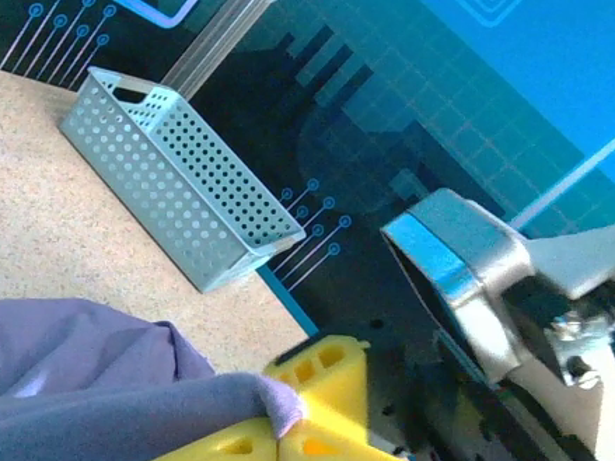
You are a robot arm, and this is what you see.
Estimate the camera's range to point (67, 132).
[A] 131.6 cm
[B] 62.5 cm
[B]
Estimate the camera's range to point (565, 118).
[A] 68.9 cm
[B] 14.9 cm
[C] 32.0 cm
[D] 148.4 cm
[A]
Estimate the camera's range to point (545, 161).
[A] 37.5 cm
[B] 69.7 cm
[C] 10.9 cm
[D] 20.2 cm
[B]
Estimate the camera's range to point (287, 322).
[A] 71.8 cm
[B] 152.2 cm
[A]
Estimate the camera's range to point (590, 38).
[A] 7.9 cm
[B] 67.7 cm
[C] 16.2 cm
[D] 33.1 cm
[B]
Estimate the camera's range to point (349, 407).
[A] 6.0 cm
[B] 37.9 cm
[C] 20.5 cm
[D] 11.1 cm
[C]
